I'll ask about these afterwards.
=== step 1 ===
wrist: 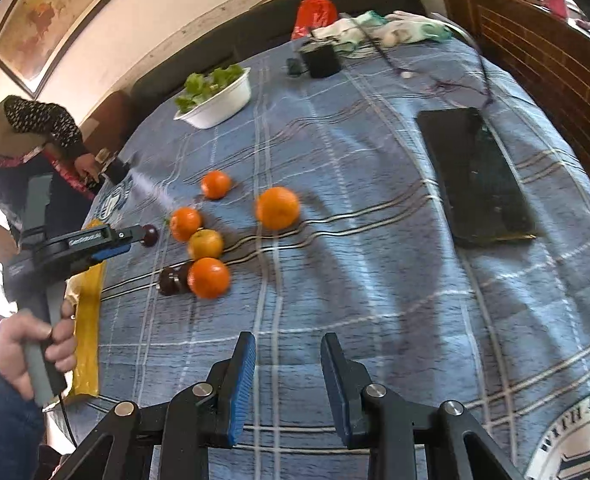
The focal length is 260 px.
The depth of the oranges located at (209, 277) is 20 cm.
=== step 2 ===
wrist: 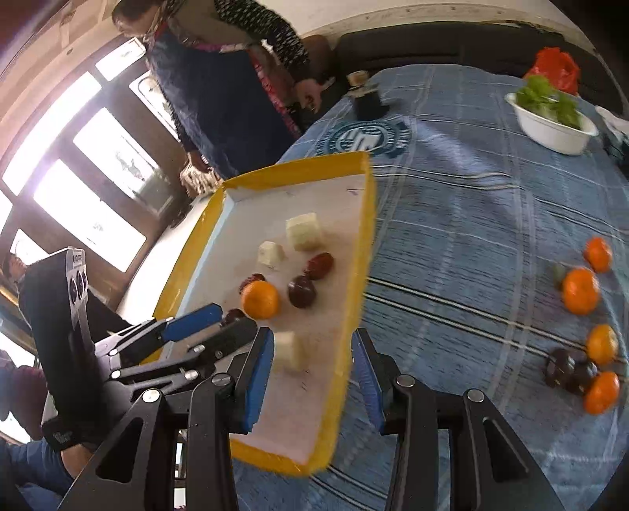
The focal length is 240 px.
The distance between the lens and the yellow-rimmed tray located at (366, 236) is 20 cm.
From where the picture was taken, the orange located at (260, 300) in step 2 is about 21 cm away.
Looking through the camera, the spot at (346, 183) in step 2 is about 29 cm away.
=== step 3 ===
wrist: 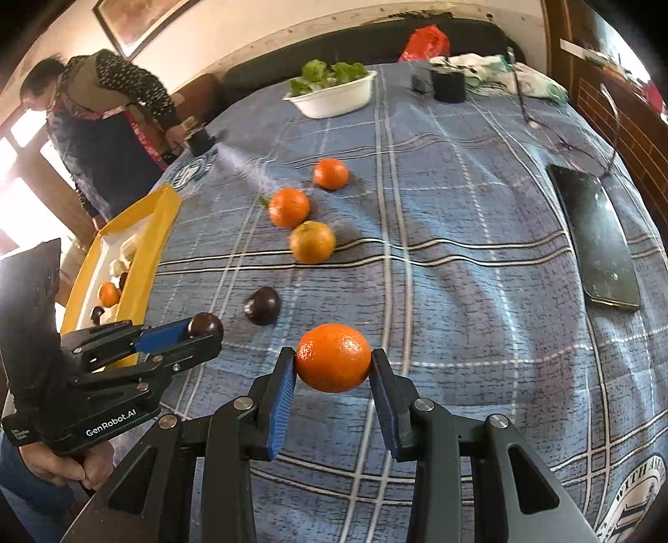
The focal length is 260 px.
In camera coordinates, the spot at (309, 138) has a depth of 32 cm.
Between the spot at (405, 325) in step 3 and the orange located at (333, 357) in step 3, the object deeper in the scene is the spot at (405, 325) in step 3.
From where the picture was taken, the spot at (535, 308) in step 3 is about 13 cm away.
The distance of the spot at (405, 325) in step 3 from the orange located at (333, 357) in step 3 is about 7 cm.
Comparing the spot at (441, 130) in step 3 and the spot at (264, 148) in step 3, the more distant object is the spot at (264, 148) in step 3.
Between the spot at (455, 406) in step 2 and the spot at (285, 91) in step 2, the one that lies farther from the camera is the spot at (285, 91) in step 2.
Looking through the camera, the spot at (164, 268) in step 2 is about 206 cm away.
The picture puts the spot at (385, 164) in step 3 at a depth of 24 cm.
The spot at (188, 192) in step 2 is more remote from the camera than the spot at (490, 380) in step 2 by 231 cm.
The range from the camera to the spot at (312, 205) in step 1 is 23 cm.
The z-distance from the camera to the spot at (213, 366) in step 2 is 13 cm.
